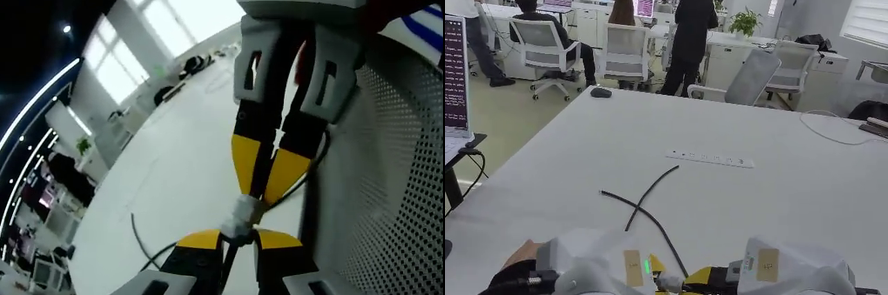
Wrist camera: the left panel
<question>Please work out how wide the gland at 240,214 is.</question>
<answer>About 1.5 cm.</answer>
